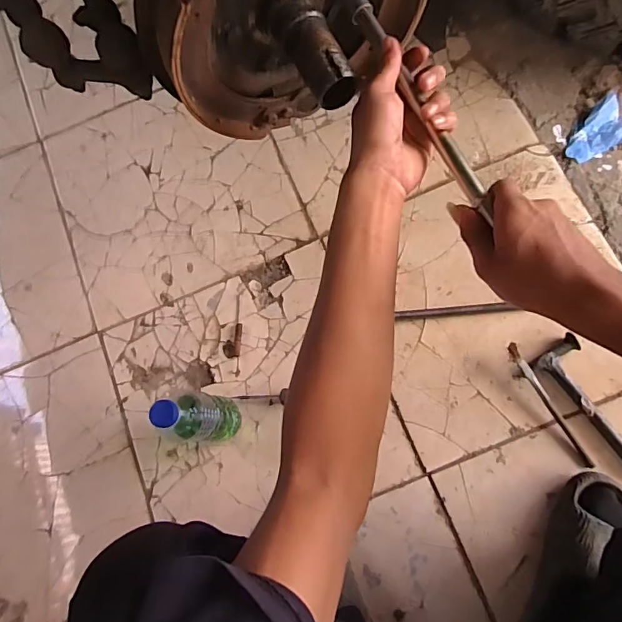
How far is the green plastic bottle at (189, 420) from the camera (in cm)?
63.7
